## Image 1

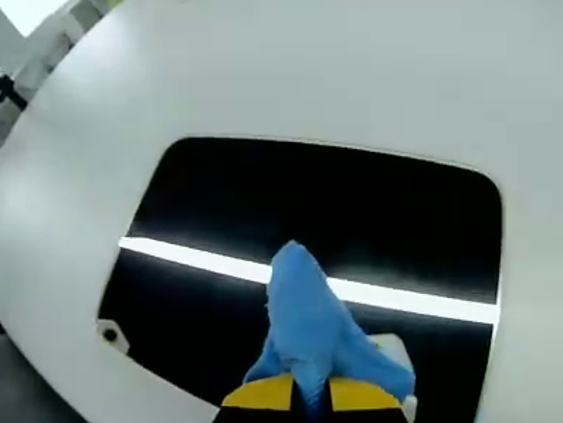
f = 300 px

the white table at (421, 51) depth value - 8.3 inches.
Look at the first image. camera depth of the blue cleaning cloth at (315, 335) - 4.2 inches.
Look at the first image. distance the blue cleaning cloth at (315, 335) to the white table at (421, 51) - 9.4 inches.
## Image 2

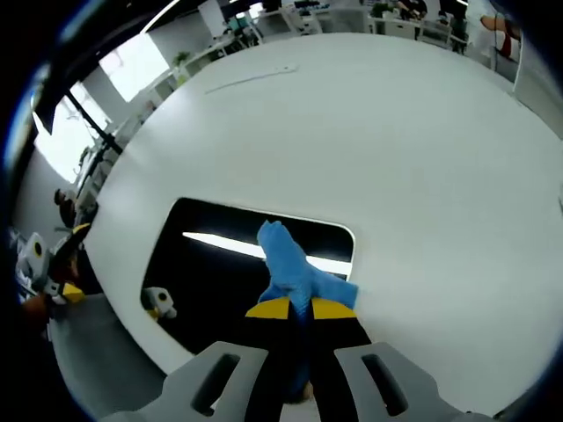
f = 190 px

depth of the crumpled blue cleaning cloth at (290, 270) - 4.5 inches.
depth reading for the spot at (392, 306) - 4.5 inches.
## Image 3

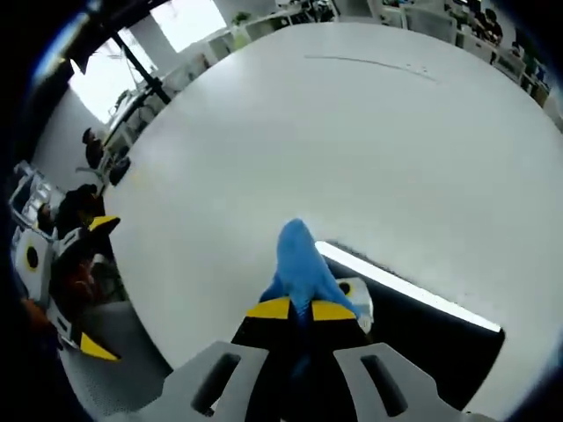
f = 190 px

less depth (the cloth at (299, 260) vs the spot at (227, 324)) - The cloth at (299, 260).
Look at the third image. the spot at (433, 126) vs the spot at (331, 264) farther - The spot at (433, 126).
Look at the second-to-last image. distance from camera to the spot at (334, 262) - 5.3 inches.
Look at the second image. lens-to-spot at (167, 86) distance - 111.6 inches.
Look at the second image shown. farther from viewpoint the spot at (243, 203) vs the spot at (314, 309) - The spot at (243, 203).
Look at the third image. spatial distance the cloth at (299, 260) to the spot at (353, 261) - 1.6 inches.
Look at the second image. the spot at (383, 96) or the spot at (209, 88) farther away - The spot at (209, 88).
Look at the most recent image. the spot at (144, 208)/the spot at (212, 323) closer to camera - The spot at (212, 323).
